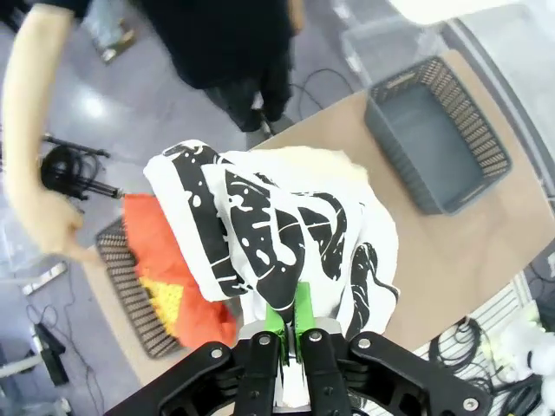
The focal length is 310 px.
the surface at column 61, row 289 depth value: 5.4 feet.
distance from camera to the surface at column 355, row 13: 5.3 feet.
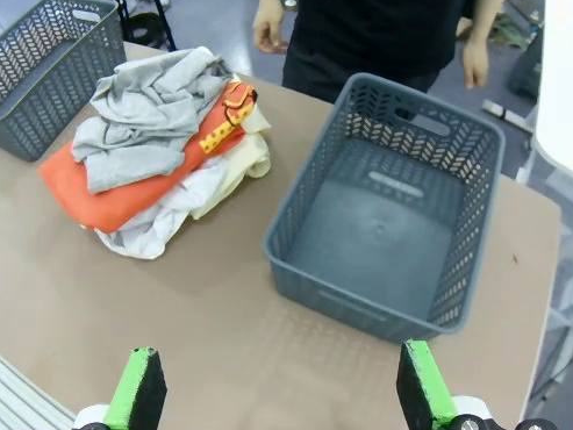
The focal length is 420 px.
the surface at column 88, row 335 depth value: 1.6 feet.
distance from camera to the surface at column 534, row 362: 1.6 feet.
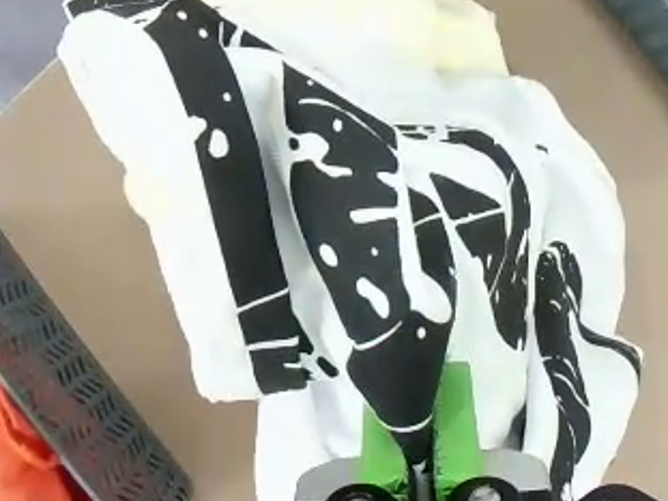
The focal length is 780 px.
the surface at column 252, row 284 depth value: 0.4 feet.
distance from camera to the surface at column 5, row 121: 1.8 feet.
